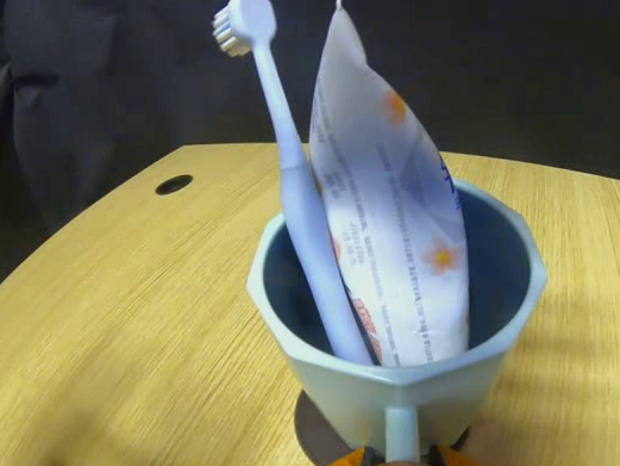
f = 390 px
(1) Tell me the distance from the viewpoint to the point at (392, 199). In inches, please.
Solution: 5
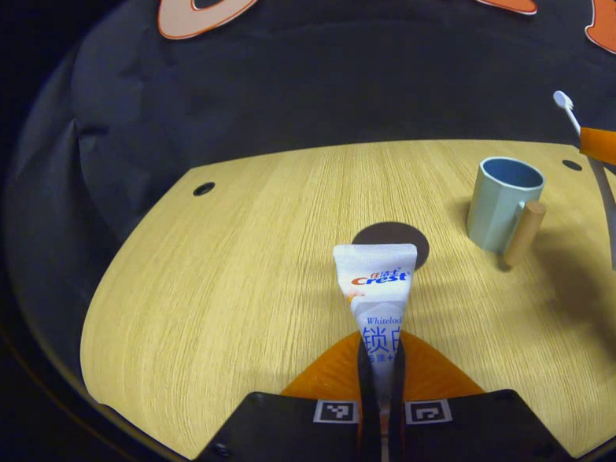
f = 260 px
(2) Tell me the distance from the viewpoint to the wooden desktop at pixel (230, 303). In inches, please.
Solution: 13
